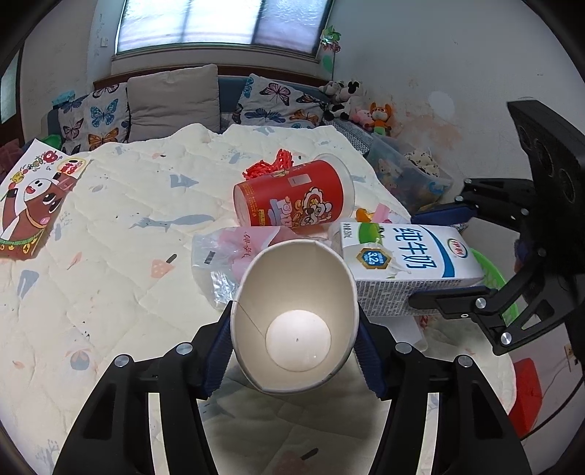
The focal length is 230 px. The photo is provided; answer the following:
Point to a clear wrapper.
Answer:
[226,252]

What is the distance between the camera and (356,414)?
14.1cm

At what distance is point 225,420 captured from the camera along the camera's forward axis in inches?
4.79

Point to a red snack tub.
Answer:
(295,197)

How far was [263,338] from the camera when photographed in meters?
0.123

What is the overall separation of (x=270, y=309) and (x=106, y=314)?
0.158 meters

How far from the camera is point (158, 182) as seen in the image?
0.930 ft

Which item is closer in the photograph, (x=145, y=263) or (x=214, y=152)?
(x=145, y=263)

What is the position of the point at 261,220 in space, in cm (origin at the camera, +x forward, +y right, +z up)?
(20.9, -2.9, 2.6)

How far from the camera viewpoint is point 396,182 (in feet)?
3.156

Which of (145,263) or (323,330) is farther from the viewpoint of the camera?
(145,263)

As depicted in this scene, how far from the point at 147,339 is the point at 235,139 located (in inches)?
16.17

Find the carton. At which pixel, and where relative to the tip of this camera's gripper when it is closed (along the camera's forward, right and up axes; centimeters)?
(405,263), offset (0.2, 7.4, 2.5)

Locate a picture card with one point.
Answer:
(33, 197)

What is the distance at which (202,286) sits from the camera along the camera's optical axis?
0.168 meters

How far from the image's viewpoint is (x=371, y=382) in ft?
0.241

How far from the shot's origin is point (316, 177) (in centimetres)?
22.3

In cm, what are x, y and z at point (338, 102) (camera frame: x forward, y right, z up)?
(139.4, 34.3, 109.0)

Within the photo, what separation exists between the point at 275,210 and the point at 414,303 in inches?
5.72

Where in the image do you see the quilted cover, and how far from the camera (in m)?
[109, 256], 0.186 m

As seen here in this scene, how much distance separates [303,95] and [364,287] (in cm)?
159.9

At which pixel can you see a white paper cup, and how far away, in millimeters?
[292, 322], 136 millimeters

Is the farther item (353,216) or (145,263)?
(353,216)
